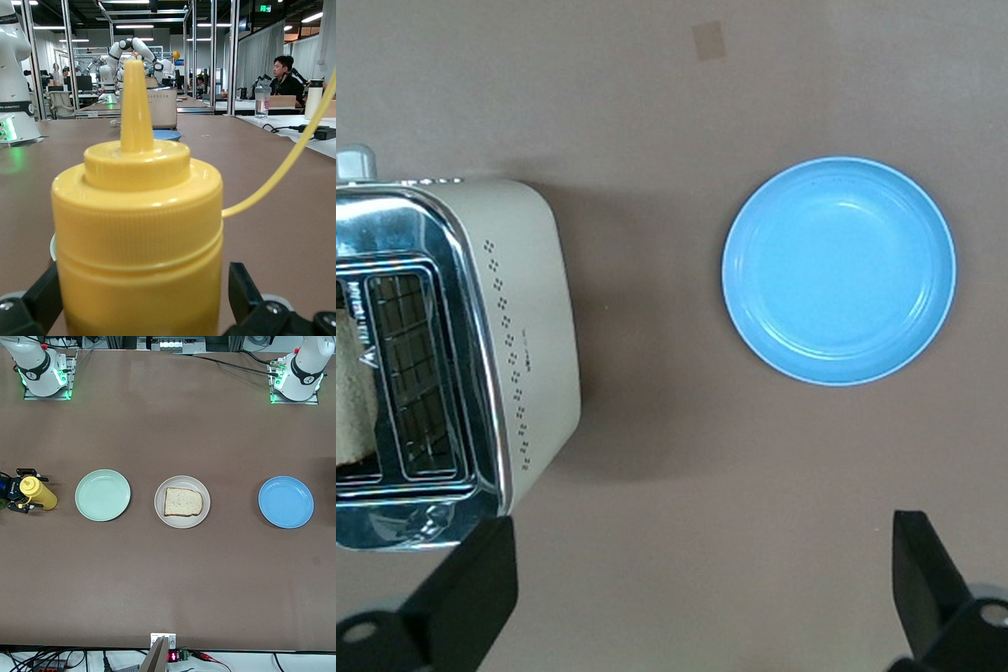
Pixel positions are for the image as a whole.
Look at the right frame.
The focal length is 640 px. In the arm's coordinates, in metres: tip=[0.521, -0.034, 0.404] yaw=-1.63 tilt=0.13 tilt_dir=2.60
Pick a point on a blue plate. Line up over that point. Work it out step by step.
Blue plate: at (839, 272)
Where the gripper would land: (763, 263)
Gap right in the picture ≈ 0.066 m
Gap up in the picture ≈ -0.009 m
Picture right, in the arm's axes = (cos(yaw), sin(yaw)) = (cos(-1.63), sin(-1.63)) = (-0.059, -0.998)
Picture up, in the arm's axes = (-sin(yaw), cos(yaw)) = (0.998, -0.059)
Move = gap right · picture right + gap up · picture up = 0.066 · (-0.059, -0.998) + (-0.009) · (0.998, -0.059) = (-0.013, -0.065) m
Target = tip + move = (0.521, -0.034) + (-0.013, -0.065) = (0.508, -0.099) m
Length of the move = √((-0.013)² + (-0.065)²) = 0.066 m
Lined up already (within 0.02 m)? 0.066 ≥ 0.02, so no
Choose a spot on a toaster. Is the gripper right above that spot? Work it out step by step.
Toaster: at (530, 360)
Where the gripper would land: (763, 263)
Gap right in the picture ≈ -0.168 m
Gap up in the picture ≈ -0.052 m
Picture right, in the arm's axes = (cos(yaw), sin(yaw)) = (cos(-1.63), sin(-1.63)) = (-0.059, -0.998)
Picture up, in the arm's axes = (-sin(yaw), cos(yaw)) = (0.998, -0.059)
Move = gap right · picture right + gap up · picture up = -0.168 · (-0.059, -0.998) + (-0.052) · (0.998, -0.059) = (-0.042, 0.171) m
Target = tip + move = (0.521, -0.034) + (-0.042, 0.171) = (0.479, 0.137) m
Length of the move = √((-0.042)² + 0.171²) = 0.176 m
Lined up (within 0.02 m)? 0.176 ≥ 0.02, so no
